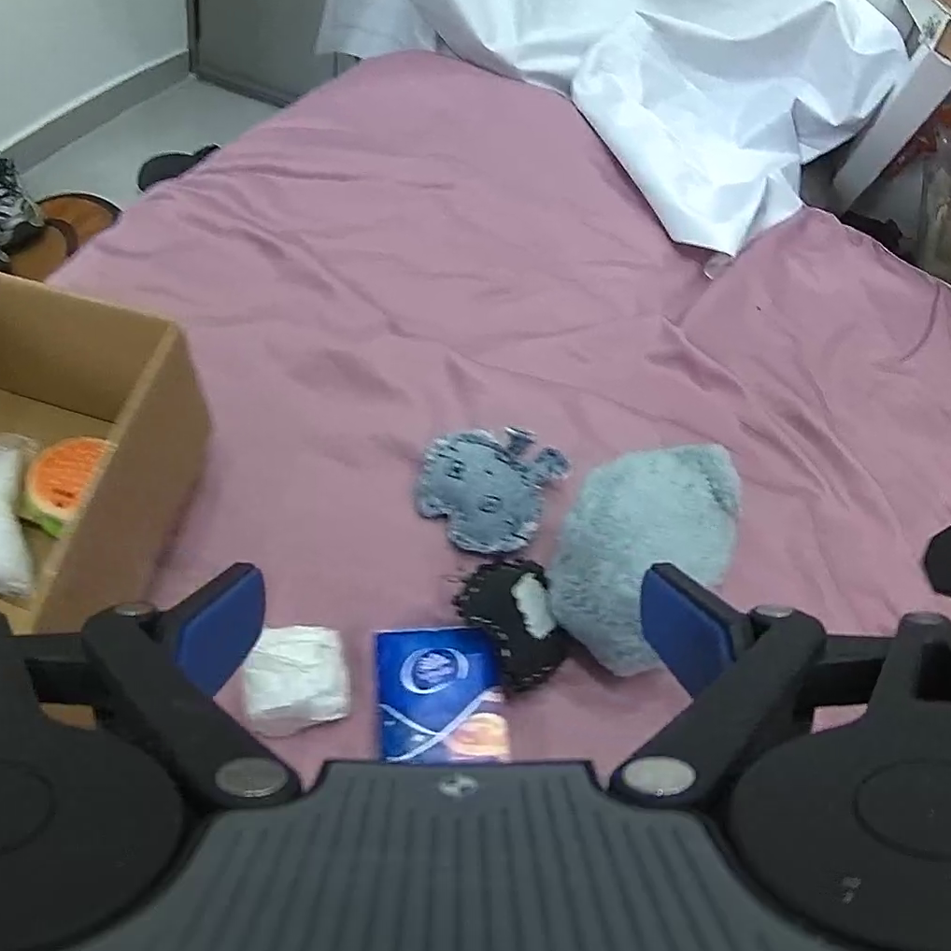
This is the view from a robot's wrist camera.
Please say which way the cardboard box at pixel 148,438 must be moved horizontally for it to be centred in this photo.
right
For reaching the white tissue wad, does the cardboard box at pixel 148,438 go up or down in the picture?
down
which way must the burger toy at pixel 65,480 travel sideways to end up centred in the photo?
right
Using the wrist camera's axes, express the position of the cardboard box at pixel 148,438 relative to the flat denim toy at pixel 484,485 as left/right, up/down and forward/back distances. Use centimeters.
14 centimeters left, then 2 centimeters up, then 7 centimeters back
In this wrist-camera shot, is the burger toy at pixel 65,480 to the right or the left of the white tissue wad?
left
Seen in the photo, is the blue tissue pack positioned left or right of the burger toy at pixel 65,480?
right
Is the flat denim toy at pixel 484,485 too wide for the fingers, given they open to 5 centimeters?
yes
